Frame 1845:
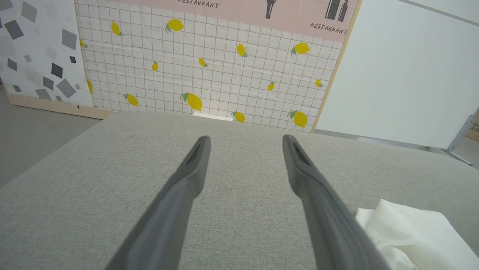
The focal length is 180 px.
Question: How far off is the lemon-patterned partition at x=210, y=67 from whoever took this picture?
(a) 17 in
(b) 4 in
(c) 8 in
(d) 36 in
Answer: d

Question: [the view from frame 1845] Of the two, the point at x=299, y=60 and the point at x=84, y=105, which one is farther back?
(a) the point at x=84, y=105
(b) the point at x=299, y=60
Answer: a

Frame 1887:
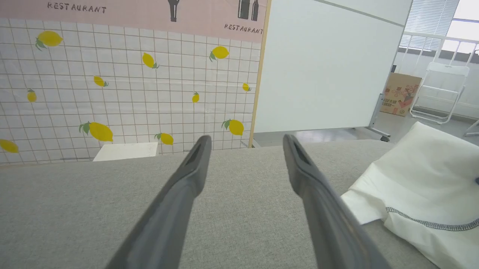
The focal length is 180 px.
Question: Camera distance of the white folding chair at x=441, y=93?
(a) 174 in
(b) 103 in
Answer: b

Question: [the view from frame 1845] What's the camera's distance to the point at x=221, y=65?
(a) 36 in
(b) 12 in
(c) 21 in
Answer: a

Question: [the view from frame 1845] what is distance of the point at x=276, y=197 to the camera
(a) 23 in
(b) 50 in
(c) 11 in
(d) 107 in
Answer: c

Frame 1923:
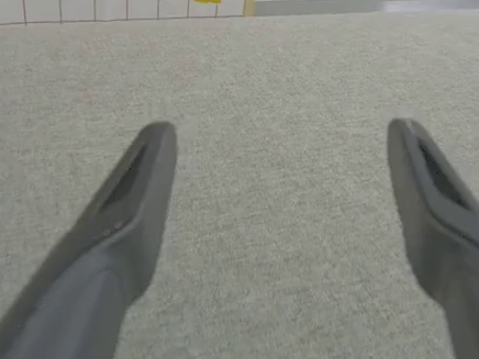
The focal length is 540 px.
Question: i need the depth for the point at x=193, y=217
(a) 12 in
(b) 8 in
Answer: b

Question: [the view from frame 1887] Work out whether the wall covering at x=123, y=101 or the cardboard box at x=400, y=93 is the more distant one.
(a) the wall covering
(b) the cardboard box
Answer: b

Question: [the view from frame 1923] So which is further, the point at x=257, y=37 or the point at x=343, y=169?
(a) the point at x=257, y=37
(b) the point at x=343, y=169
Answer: a

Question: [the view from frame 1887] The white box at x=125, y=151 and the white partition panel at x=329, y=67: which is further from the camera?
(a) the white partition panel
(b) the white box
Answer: a

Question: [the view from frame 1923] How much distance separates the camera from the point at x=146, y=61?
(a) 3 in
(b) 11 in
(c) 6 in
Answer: b

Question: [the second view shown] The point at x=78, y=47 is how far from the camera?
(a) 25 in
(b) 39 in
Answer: a

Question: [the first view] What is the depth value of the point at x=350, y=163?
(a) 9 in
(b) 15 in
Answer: b

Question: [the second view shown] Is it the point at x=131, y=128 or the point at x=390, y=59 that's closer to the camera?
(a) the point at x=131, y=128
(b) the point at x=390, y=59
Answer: a

